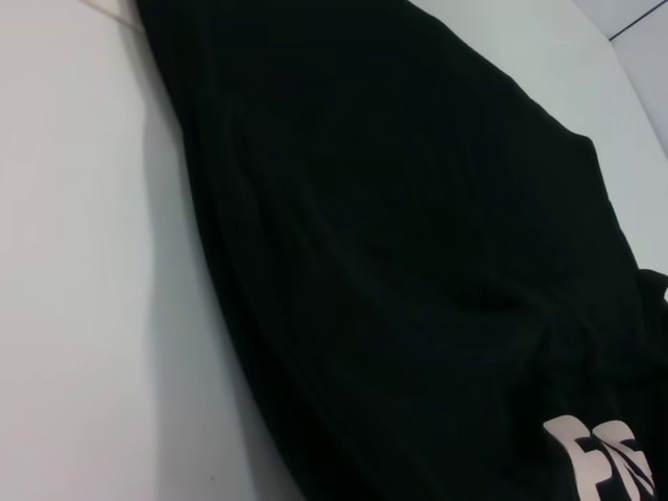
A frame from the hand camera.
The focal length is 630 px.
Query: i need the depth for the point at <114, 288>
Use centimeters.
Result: 21.0 centimeters from the camera.
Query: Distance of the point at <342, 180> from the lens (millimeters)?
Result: About 328 millimeters from the camera.
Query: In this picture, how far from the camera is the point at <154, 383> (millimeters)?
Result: Around 205 millimeters.
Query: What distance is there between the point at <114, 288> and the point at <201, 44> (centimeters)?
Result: It comes to 13.8 centimeters.
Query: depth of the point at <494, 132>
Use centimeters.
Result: About 49.6 centimeters.
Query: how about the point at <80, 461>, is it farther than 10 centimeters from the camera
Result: Yes.
